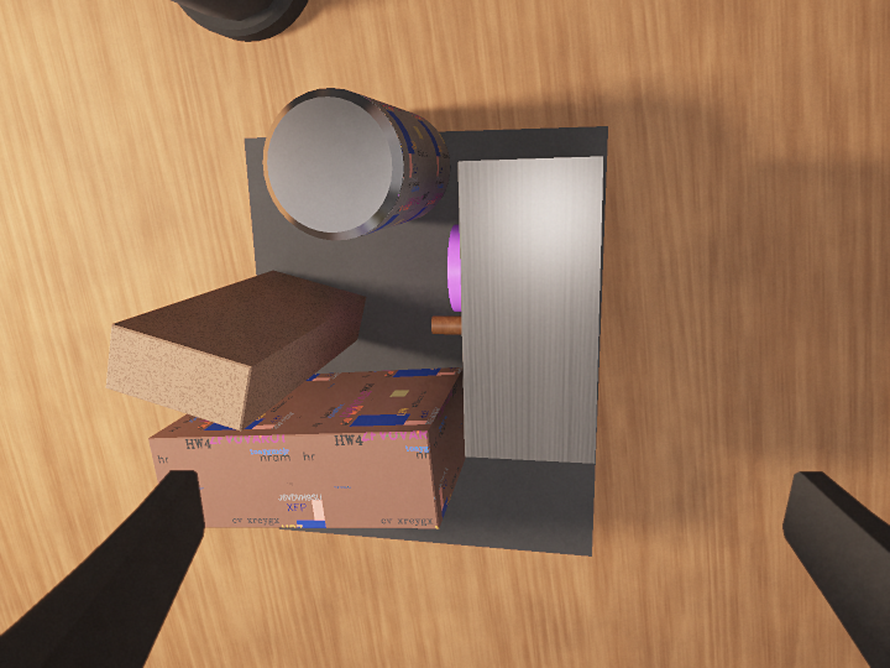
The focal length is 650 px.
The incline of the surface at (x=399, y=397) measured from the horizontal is 90 deg.
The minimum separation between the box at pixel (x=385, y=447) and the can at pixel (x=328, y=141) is 97 millimetres.
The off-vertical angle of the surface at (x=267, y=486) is 90 deg.
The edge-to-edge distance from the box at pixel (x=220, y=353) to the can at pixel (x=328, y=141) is 52 millimetres.
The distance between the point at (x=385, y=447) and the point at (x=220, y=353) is 94 millimetres.
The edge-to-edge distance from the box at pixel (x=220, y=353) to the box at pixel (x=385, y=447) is 22 millimetres.
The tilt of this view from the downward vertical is 18 deg.
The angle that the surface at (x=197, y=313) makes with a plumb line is 0 deg.
